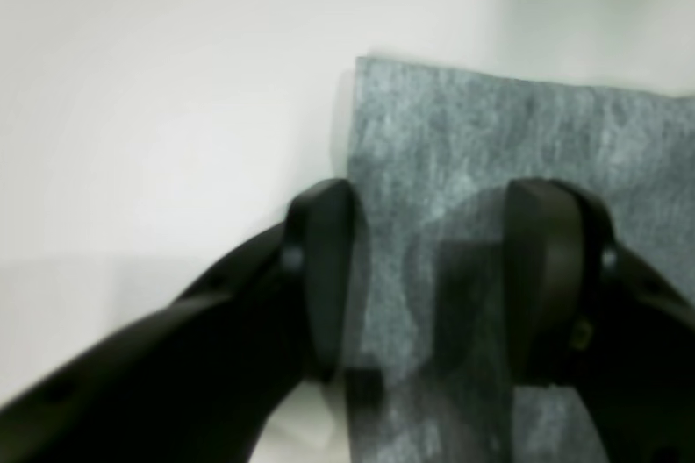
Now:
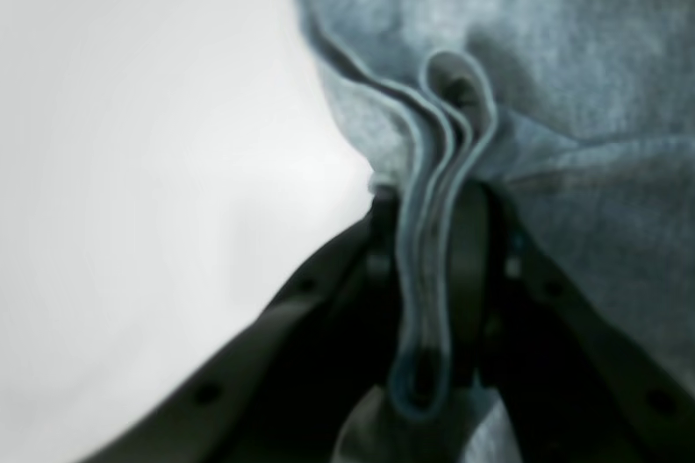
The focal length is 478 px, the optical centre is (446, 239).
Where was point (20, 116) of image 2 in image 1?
out of view
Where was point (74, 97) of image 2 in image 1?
out of view
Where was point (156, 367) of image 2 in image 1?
out of view
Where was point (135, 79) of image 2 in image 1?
out of view
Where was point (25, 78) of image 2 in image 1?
out of view
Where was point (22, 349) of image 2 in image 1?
out of view
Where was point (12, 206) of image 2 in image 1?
out of view
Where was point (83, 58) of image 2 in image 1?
out of view
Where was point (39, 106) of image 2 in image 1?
out of view
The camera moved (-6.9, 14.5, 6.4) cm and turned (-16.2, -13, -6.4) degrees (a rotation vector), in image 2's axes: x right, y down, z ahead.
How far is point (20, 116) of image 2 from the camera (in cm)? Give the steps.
Same point in image 1: out of view, so can't triangulate
Estimated depth: about 12.7 cm
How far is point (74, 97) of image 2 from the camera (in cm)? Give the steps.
Same point in image 1: out of view, so can't triangulate
Estimated depth: about 12.5 cm
